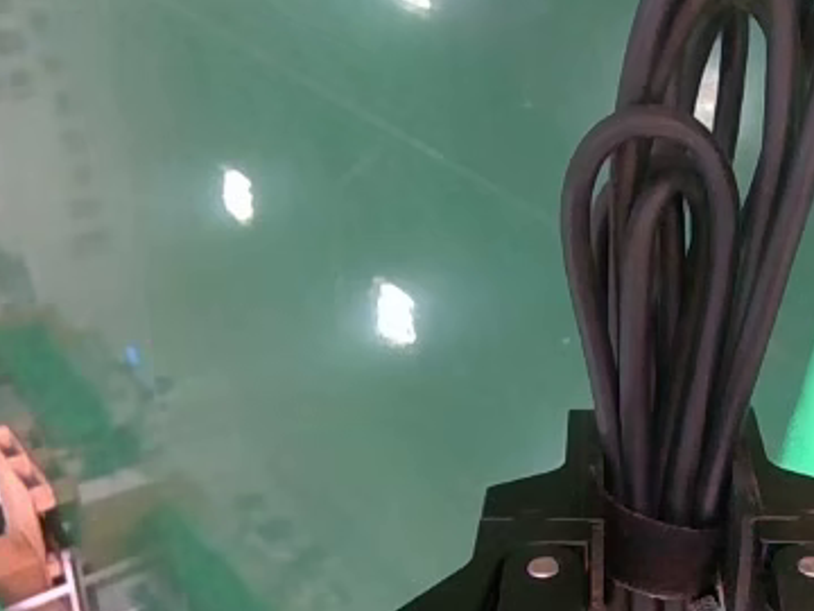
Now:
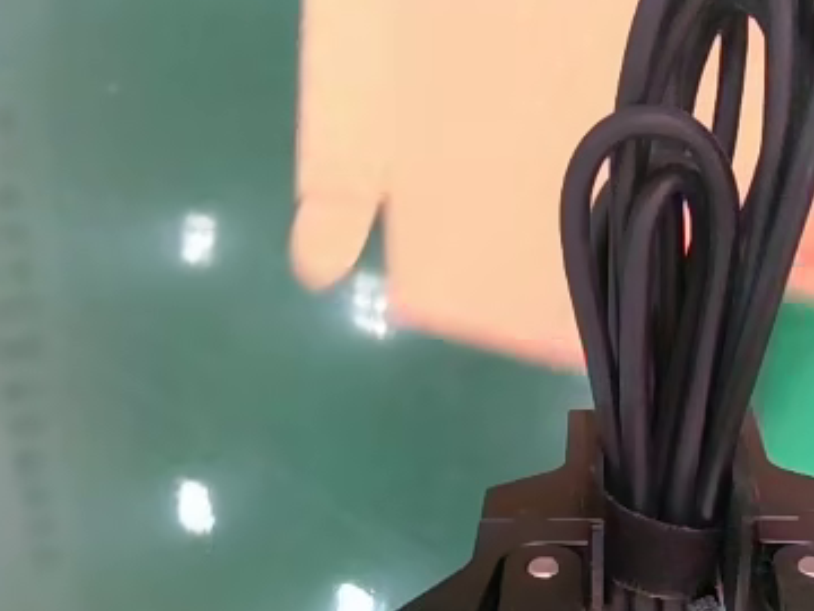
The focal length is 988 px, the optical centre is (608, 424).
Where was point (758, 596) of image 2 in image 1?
on the gripper
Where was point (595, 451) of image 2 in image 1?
on the gripper
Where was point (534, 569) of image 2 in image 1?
on the gripper
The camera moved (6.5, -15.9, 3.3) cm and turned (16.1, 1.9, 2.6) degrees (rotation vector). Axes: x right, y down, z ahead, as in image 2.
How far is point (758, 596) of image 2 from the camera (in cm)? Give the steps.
Match in image 1: it moves with the camera, so can't triangulate
Depth ~ 12.8 cm
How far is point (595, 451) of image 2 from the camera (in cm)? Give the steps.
Match in image 1: it moves with the camera, so can't triangulate
Depth ~ 15.4 cm
